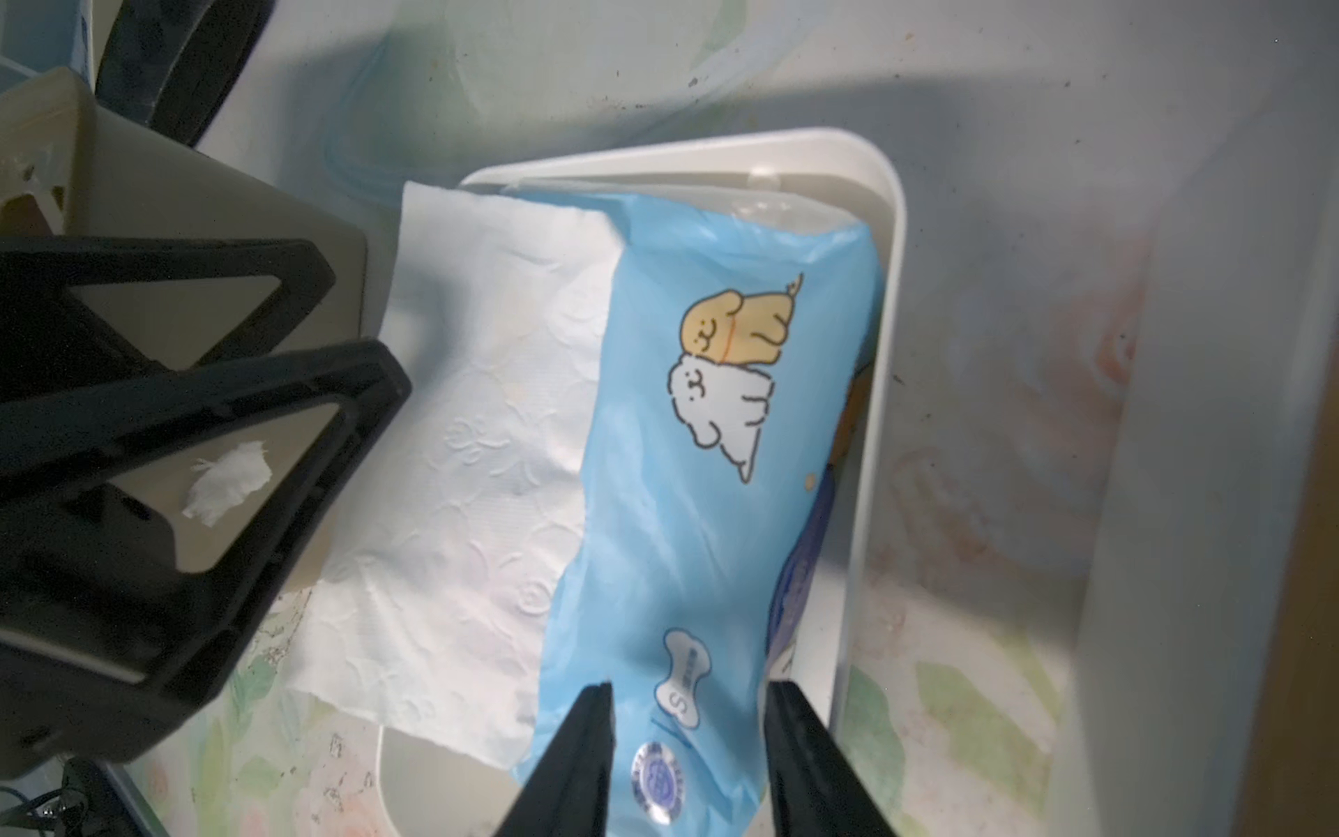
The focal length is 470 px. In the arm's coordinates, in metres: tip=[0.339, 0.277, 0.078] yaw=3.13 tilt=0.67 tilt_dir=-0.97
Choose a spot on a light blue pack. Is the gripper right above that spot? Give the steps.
Light blue pack: pixel (724, 434)
Going straight down, the gripper lands at: (679, 701)
Offset right in the image ≈ 0.008 m
Offset up in the image ≈ 0.050 m
Image right, in the arm's axes = (cos(yaw), sin(yaw)) = (cos(3.13), sin(3.13)) = (-1.000, 0.012)
Image up, in the arm's axes = (-sin(yaw), cos(yaw)) = (-0.012, -1.000)
Move = offset right · image right + offset up · image up = 0.008 · (-1.000, 0.012) + 0.050 · (-0.012, -1.000) = (-0.009, -0.050) m
Goal = tip + move = (0.339, 0.277) + (-0.009, -0.050) = (0.330, 0.227) m
Distance to move = √((-0.009)² + (-0.050)²) = 0.051 m
Lined up (within 0.02 m)? 0.051 ≥ 0.02, so no
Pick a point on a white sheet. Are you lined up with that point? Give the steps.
White sheet: pixel (492, 472)
Going straight down, the gripper lands at: (679, 701)
Offset right in the image ≈ -0.055 m
Offset up in the image ≈ 0.042 m
Image right, in the arm's axes = (cos(yaw), sin(yaw)) = (cos(3.13), sin(3.13)) = (-1.000, 0.012)
Image up, in the arm's axes = (-sin(yaw), cos(yaw)) = (-0.012, -1.000)
Move = offset right · image right + offset up · image up = -0.055 · (-1.000, 0.012) + 0.042 · (-0.012, -1.000) = (0.054, -0.043) m
Goal = tip + move = (0.339, 0.277) + (0.054, -0.043) = (0.393, 0.234) m
Distance to move = √(0.054² + (-0.043)²) = 0.069 m
Lined up (within 0.02 m)? 0.069 ≥ 0.02, so no
